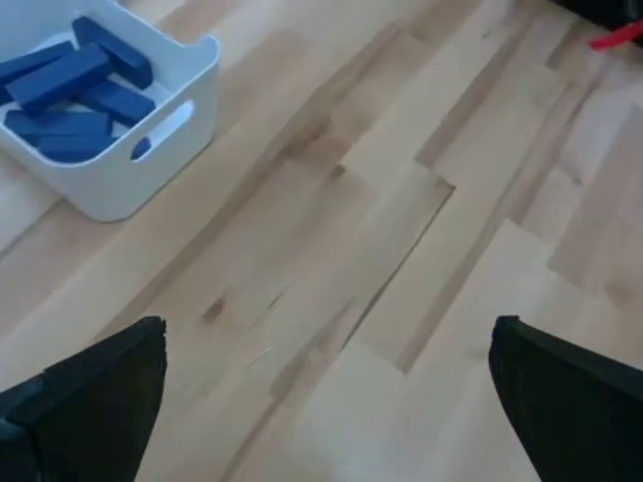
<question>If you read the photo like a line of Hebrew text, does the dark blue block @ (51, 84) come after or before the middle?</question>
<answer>after</answer>
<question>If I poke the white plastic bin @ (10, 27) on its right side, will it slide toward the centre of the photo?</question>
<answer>no</answer>
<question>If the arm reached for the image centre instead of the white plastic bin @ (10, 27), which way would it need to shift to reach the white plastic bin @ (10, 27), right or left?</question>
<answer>left</answer>
